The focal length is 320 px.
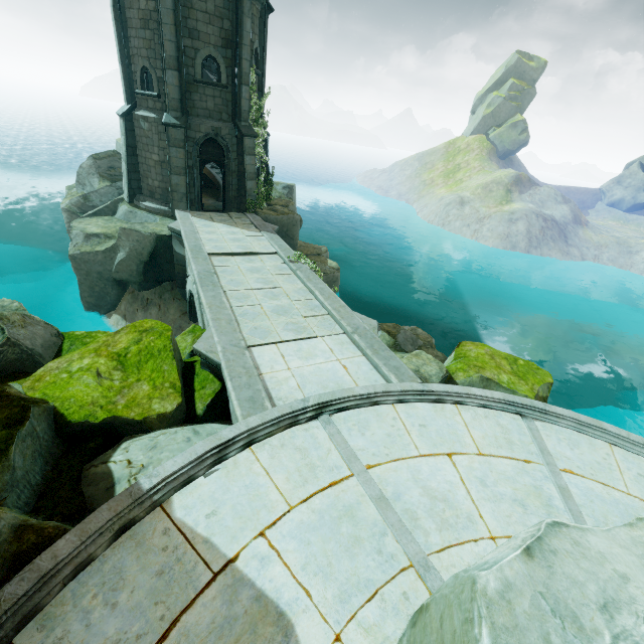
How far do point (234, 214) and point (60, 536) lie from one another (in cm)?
1596

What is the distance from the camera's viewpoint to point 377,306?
124ft

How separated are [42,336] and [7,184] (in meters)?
80.6

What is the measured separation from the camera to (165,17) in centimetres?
1309

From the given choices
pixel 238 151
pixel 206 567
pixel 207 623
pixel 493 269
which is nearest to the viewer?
pixel 207 623

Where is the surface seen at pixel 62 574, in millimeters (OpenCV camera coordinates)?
(-2959, 2879, 3678)

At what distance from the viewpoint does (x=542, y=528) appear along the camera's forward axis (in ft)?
3.70

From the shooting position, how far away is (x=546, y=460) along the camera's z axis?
6.13 m

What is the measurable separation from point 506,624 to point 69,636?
4647 millimetres

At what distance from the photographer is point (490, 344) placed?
3328 centimetres

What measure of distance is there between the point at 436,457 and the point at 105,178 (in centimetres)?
2283

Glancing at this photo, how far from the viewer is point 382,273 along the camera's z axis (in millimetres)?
43125

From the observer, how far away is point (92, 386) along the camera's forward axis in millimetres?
6402

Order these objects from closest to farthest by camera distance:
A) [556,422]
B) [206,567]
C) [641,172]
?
[206,567] → [556,422] → [641,172]

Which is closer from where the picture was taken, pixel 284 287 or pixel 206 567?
pixel 206 567

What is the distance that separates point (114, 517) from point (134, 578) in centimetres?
78

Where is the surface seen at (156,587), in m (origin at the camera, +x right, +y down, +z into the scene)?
(-1.93, 3.09, 3.75)

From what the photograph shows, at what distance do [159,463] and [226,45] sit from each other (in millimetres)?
17495

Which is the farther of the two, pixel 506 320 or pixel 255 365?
pixel 506 320

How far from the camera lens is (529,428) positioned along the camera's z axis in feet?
22.3

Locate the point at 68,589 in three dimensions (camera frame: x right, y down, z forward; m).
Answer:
(-2.85, 3.01, 3.63)

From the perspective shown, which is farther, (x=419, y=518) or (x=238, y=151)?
(x=238, y=151)

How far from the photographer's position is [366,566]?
4.24 m
